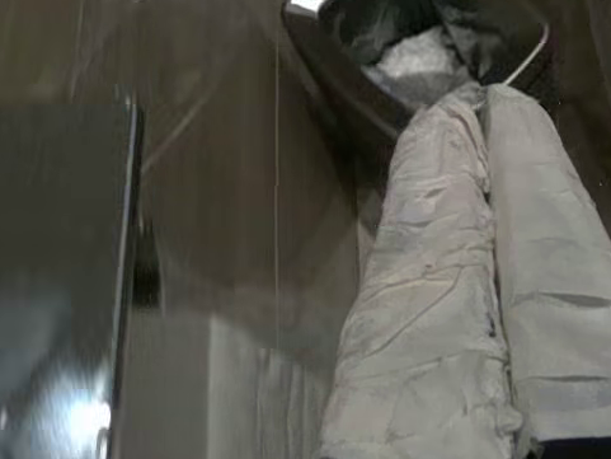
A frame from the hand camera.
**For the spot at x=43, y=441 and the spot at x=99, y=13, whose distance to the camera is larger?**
the spot at x=99, y=13

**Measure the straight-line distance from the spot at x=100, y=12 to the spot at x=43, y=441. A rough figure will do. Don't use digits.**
twenty-seven centimetres

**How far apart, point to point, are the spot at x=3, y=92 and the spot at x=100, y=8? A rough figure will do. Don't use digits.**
eleven centimetres

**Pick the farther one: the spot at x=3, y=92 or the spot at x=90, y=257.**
the spot at x=3, y=92

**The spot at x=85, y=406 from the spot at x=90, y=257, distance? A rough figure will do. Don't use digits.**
four centimetres

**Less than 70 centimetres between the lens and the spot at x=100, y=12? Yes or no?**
yes

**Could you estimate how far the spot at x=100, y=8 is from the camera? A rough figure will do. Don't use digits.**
forty-two centimetres

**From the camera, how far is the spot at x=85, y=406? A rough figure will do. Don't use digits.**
twenty-one centimetres

